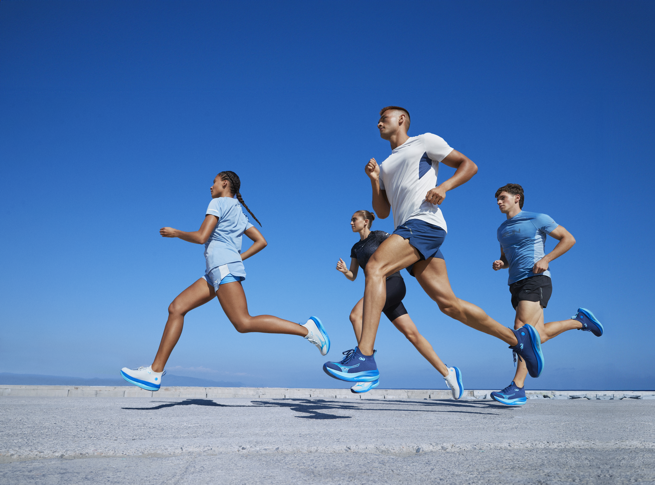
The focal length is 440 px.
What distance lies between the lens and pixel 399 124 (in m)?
4.03

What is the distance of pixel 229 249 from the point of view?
4645 millimetres

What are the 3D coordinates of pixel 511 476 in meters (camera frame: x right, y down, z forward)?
(0.63, 0.80, 1.50)

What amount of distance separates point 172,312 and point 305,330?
1387mm

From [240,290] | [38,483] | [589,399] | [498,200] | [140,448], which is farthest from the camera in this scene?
[589,399]

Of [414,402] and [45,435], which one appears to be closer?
[45,435]

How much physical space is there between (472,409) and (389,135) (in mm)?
2952

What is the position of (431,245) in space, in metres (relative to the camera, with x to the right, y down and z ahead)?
(0.84, 0.02, 3.56)

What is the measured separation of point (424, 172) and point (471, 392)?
16.3 ft

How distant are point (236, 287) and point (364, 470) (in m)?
3.09

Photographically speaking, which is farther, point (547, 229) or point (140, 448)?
point (547, 229)

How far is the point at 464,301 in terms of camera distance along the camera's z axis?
396 cm

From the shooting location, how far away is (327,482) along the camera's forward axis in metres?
1.42

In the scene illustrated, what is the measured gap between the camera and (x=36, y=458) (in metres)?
1.74

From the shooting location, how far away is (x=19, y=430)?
2.38 m

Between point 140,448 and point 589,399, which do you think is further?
point 589,399

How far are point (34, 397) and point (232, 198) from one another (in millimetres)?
4219

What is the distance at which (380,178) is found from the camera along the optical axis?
408cm

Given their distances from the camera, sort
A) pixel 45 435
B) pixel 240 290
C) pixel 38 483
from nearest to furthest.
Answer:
pixel 38 483 → pixel 45 435 → pixel 240 290

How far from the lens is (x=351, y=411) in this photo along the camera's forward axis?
3.95m

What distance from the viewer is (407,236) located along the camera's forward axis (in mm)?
3436

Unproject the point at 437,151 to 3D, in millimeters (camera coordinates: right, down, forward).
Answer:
(921, -759, 3703)

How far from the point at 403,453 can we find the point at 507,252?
4042 millimetres
